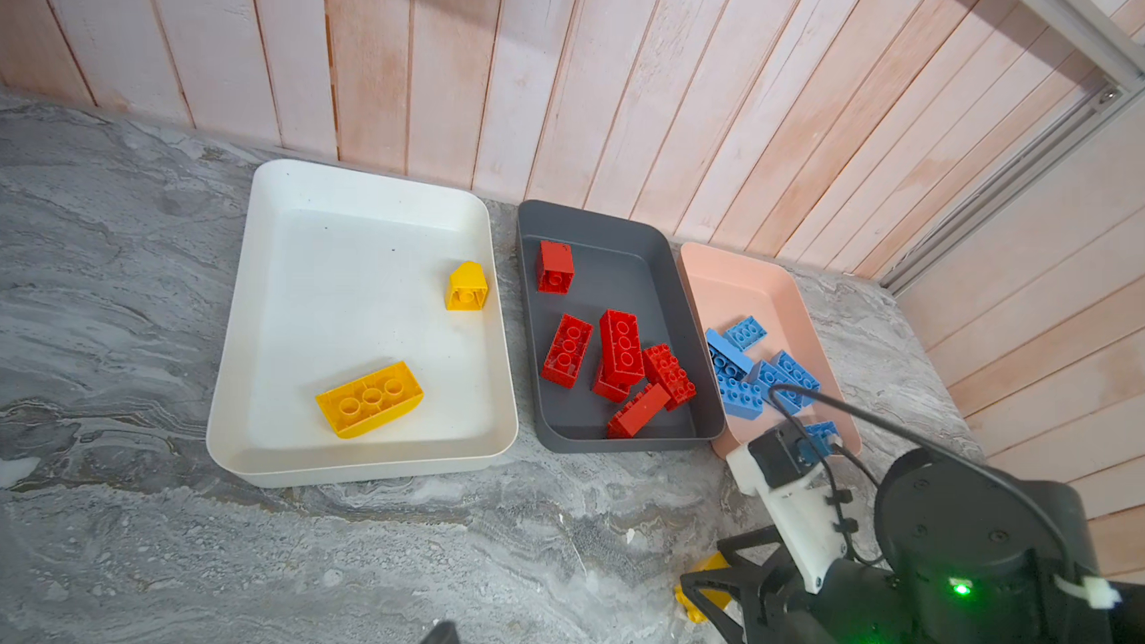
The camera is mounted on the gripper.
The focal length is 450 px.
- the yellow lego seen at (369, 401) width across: 0.038 meters
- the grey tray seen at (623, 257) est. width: 0.184 meters
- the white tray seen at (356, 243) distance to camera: 0.417 meters
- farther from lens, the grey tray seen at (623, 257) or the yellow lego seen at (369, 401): the grey tray
